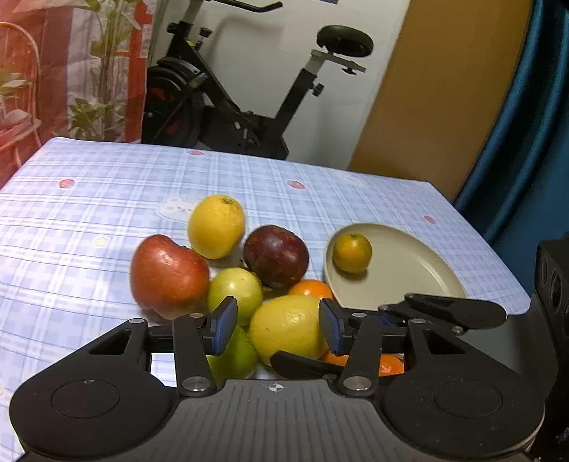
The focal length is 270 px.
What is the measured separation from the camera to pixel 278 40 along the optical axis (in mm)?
941

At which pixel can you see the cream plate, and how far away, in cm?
(420, 262), 32.4 cm

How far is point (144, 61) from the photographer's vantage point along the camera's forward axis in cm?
74.5

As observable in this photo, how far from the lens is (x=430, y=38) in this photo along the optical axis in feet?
1.33

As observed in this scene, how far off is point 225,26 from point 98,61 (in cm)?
61.8

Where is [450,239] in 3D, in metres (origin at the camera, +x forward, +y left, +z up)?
(0.396, -0.282, -0.014)

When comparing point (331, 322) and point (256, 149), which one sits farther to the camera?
point (256, 149)

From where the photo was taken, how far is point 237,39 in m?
0.95

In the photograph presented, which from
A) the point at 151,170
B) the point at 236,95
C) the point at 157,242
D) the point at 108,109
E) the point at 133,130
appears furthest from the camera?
the point at 236,95

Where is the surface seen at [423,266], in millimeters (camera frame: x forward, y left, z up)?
(320, -183, -46)

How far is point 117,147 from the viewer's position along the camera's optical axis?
0.36 meters

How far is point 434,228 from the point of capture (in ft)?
1.35

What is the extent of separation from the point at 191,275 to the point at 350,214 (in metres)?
0.25

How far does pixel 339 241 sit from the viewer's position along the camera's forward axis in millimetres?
269

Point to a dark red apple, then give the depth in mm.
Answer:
[276,255], 206 mm

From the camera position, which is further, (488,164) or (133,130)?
(133,130)

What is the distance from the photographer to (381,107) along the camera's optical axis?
0.53 m

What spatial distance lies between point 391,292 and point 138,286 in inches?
9.66

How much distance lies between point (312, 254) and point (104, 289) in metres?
0.21

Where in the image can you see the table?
[80,196]

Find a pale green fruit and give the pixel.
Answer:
[235, 289]
